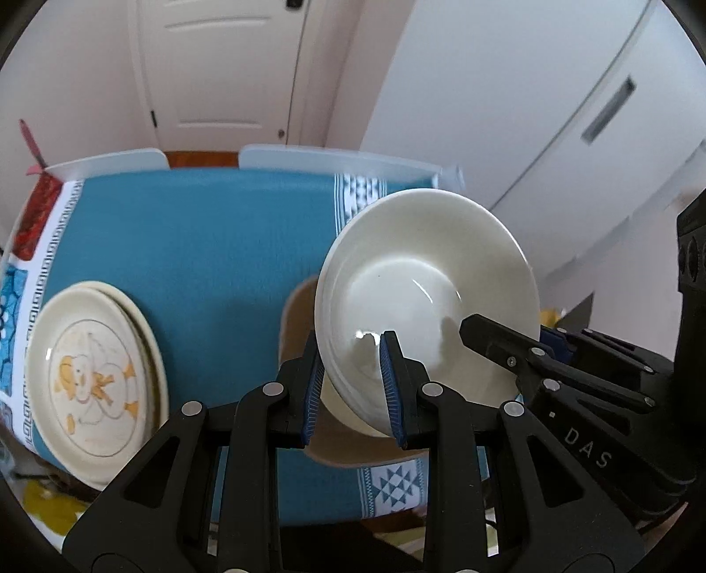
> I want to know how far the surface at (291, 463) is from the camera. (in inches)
Close to 6.9 inches.
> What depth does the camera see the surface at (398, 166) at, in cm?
It's 32.5 centimetres away.
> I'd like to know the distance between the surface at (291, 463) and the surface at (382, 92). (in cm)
They're about 44.9 centimetres apart.
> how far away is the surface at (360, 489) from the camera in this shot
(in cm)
17.5 centimetres from the camera.
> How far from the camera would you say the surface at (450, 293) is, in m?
0.174 metres from the camera.
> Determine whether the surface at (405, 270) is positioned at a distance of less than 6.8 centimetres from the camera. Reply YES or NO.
NO.
